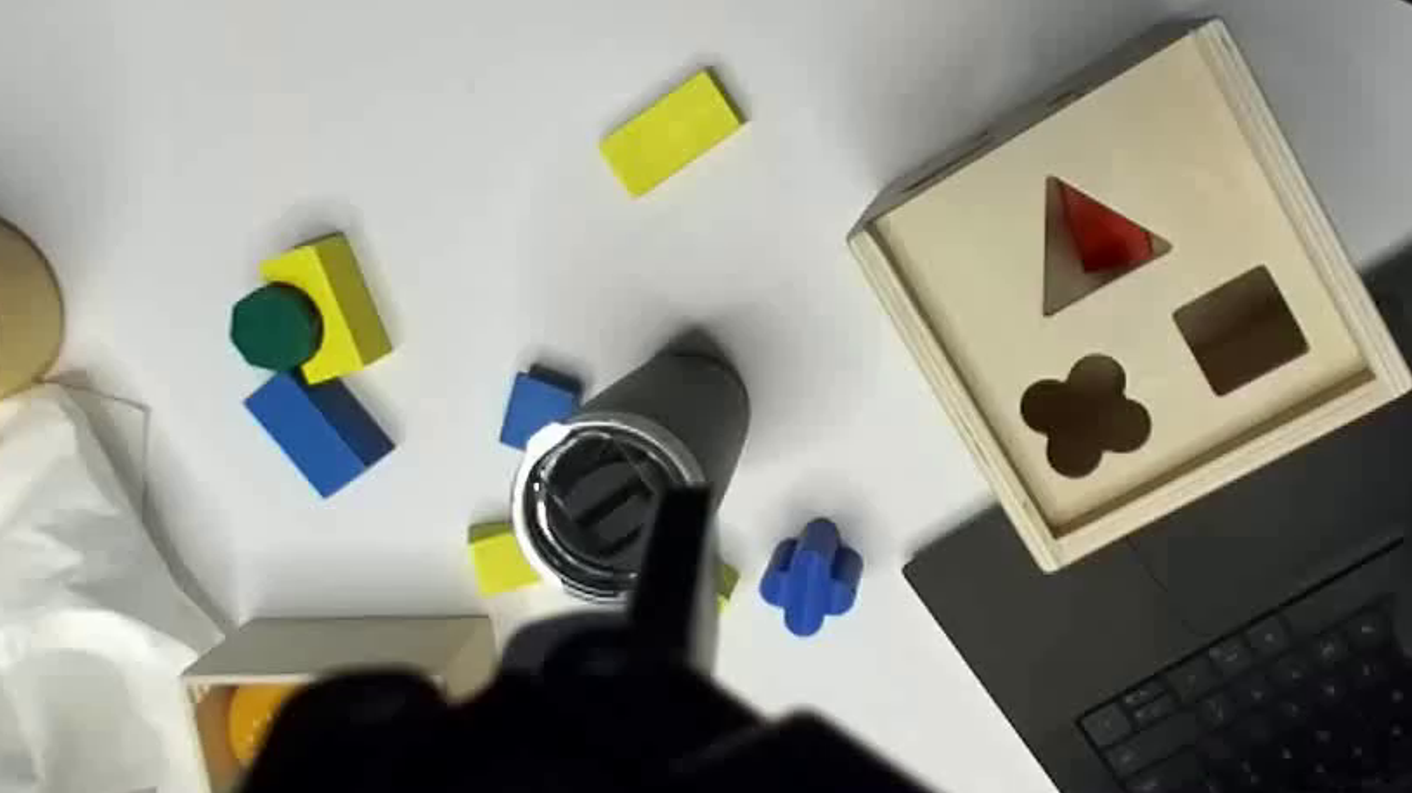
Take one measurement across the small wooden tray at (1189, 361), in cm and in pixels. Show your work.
Real span ≈ 14.6 cm
Edges: (937, 395), (1313, 194)
Span in the image = √((1313 − 937)² + (395 − 194)²) = 426 px
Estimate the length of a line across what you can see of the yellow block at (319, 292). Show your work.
Real span ≈ 6.1 cm
Edges: (300, 246), (352, 371)
Span in the image = √((352 − 300)² + (371 − 246)²) = 135 px
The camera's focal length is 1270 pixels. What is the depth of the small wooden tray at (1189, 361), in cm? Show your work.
Distance from the camera = focal length × real span ÷ span in the image = 1270 × 14.6 ÷ 426 = 43.5 cm
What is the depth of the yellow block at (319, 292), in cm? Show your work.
Distance from the camera = focal length × real span ÷ span in the image = 1270 × 6.1 ÷ 135 = 57.4 cm
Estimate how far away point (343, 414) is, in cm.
60.3
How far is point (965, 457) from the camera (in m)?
0.588
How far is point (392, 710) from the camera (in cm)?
10.6
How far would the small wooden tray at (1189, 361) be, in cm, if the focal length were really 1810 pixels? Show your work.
Distance from the camera = focal length × real span ÷ span in the image = 1810 × 14.6 ÷ 426 = 62.0 cm
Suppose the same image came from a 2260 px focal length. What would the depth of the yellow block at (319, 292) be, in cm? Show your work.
Distance from the camera = focal length × real span ÷ span in the image = 2260 × 6.1 ÷ 135 = 102.1 cm
